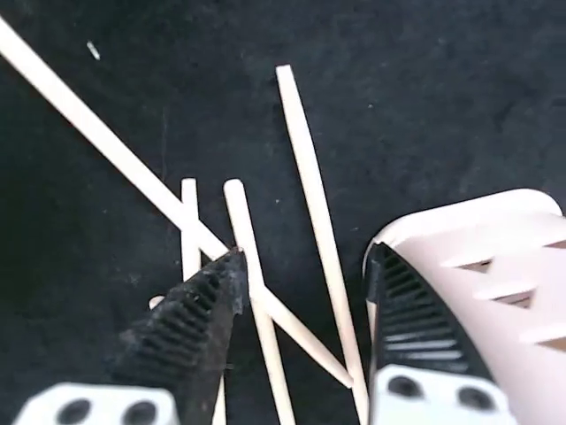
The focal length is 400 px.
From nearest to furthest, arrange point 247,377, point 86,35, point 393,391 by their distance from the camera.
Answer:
point 393,391
point 86,35
point 247,377

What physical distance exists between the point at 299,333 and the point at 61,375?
84 mm

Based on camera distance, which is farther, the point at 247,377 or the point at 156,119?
the point at 247,377

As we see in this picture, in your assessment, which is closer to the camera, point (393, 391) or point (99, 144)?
point (393, 391)

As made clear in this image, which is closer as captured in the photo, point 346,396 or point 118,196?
point 118,196

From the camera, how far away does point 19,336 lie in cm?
13.3

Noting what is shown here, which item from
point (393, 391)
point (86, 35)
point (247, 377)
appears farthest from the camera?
point (247, 377)

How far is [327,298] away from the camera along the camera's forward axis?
0.143 m

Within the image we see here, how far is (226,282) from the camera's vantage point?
0.115 m

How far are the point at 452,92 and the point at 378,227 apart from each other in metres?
0.046

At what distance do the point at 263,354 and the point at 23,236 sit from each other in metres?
0.088

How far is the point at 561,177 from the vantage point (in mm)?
136

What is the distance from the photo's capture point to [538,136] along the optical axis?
12.8 cm

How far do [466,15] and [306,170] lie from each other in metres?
0.060

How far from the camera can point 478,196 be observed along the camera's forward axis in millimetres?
135

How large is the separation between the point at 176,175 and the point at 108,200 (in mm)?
21

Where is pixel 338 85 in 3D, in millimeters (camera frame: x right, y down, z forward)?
(17, -34, 113)

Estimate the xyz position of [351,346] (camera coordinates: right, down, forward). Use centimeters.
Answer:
(2.7, 5.2, 15.0)

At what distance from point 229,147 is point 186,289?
4.1 centimetres

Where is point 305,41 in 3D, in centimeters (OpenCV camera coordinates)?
(0.7, -4.4, 10.7)

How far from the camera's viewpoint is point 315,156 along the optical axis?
12.0 cm

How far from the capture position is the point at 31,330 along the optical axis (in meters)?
0.133

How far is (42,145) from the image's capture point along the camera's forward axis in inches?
4.36
